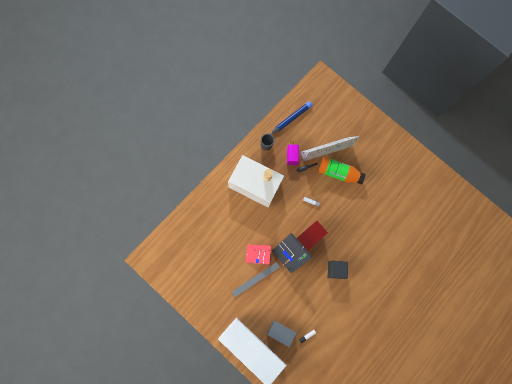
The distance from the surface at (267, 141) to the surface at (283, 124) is 6.3 cm.
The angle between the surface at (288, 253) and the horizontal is 60°.
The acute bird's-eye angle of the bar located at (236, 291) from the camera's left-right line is 33°.
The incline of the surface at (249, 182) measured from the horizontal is 0°.
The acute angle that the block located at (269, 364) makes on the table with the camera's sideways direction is 42°.
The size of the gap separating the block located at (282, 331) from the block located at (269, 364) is 2.0 cm.
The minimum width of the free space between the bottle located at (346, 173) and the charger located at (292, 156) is 5.8 cm.
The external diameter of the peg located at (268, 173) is 2.1 cm.
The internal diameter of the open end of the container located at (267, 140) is 3.0 cm.
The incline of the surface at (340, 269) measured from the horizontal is 0°.
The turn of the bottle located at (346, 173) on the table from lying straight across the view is 19°.
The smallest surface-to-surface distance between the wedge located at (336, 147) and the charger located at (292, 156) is 0.8 cm.
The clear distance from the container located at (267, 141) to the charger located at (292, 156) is 3.8 cm.
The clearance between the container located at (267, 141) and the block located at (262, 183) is 5.6 cm.
